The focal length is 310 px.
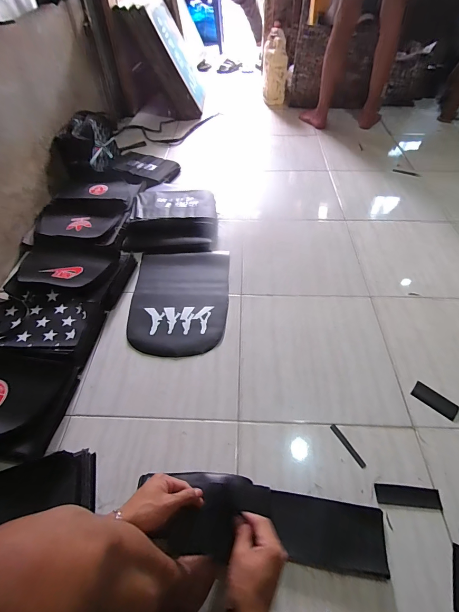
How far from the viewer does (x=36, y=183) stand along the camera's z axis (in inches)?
46.79

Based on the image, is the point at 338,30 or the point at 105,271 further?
the point at 338,30

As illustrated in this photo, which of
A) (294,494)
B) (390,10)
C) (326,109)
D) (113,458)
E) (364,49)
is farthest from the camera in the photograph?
(326,109)

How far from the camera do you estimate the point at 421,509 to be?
0.609 m

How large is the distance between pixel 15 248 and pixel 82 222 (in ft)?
0.785

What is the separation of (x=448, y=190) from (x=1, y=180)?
69.32 inches

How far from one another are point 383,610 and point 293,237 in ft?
3.211

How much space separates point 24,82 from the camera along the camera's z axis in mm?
1131

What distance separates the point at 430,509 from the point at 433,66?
2353 millimetres

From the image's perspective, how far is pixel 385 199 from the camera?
4.466 ft

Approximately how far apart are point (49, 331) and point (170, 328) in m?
0.319

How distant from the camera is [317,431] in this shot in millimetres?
709

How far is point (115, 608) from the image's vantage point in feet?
0.875

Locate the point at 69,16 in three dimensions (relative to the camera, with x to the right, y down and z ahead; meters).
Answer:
(-0.697, -1.262, 1.357)

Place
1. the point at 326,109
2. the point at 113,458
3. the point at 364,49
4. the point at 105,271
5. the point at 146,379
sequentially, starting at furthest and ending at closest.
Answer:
1. the point at 326,109
2. the point at 364,49
3. the point at 105,271
4. the point at 146,379
5. the point at 113,458

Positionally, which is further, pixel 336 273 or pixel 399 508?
pixel 336 273

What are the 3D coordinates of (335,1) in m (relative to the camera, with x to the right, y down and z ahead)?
(0.508, -1.454, 1.490)

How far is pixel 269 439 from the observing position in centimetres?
71.0

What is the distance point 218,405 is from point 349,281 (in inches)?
23.09

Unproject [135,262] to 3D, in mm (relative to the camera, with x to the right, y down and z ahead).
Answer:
(-318, -148, 1060)

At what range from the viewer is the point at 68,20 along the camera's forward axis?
4.478ft

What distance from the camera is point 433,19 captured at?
172.6cm

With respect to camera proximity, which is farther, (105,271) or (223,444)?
(105,271)
